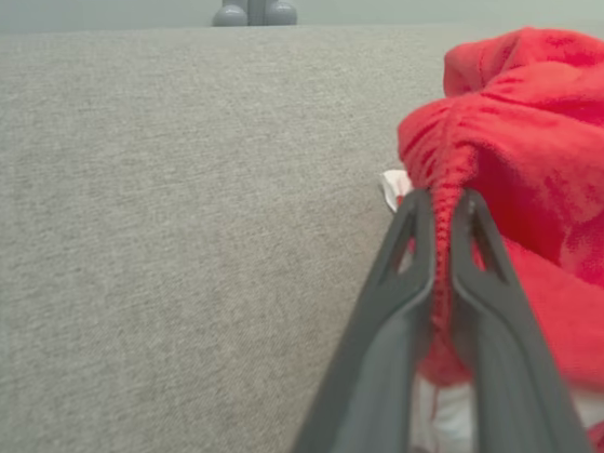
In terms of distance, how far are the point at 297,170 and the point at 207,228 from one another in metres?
0.05

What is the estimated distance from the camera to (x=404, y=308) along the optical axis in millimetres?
76

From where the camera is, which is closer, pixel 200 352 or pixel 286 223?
pixel 200 352

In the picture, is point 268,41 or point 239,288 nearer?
point 239,288

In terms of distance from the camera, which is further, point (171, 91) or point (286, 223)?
point (171, 91)

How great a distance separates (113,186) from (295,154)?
7.7 cm

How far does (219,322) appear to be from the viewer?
0.623 ft

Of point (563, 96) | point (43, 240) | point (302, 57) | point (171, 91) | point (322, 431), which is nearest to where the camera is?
point (322, 431)

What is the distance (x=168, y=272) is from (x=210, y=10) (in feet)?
1.72

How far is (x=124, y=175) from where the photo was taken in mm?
235

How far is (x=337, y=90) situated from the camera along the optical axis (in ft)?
0.99

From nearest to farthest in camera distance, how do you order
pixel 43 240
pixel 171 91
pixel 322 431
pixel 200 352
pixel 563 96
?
pixel 322 431 < pixel 563 96 < pixel 200 352 < pixel 43 240 < pixel 171 91

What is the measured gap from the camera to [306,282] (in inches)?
7.97

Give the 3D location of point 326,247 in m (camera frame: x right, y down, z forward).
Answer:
(0.011, 0.008, 0.215)

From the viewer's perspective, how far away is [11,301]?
0.628ft

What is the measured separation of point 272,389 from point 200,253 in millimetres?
60

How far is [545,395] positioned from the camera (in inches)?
2.42

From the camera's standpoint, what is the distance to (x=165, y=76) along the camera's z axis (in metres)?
0.30

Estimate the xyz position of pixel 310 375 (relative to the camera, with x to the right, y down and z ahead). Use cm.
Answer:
(0.4, 4.8, 17.8)

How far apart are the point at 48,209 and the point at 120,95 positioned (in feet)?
0.27

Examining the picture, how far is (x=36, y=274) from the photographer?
0.653ft

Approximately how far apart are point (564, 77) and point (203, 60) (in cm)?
24.4

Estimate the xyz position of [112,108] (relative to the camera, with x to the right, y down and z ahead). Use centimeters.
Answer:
(-8.7, -5.7, 26.9)
